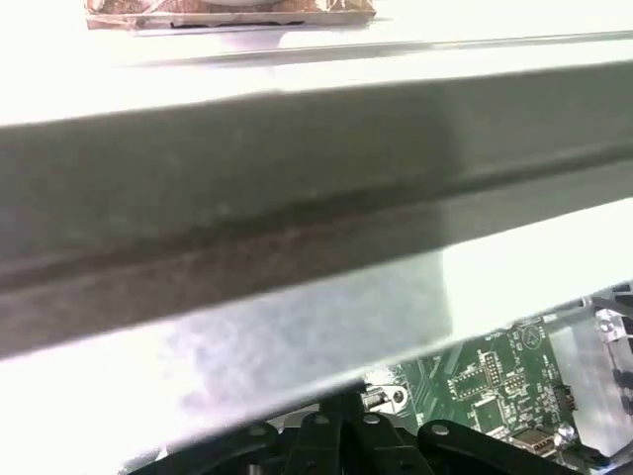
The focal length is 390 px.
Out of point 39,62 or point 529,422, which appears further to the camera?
point 529,422

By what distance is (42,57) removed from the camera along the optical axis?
0.180 metres

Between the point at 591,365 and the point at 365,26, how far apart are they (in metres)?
0.245

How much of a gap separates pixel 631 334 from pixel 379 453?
23.9 centimetres

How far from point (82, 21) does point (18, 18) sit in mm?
26

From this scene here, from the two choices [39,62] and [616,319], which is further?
[616,319]

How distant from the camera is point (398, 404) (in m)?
0.182

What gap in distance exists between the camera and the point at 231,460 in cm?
7.8

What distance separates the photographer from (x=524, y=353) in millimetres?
207

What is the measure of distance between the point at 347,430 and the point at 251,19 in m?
0.209

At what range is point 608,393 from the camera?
23.4 centimetres

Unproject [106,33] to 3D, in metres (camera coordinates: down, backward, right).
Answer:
(-0.104, -0.192, -0.103)

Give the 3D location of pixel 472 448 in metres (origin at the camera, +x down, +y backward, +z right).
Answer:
(0.043, -0.081, 0.033)

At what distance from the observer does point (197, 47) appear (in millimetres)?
204

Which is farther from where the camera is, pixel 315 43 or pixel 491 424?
pixel 315 43

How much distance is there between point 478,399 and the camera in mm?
195

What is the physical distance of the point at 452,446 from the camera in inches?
3.26

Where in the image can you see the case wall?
(298, 218)
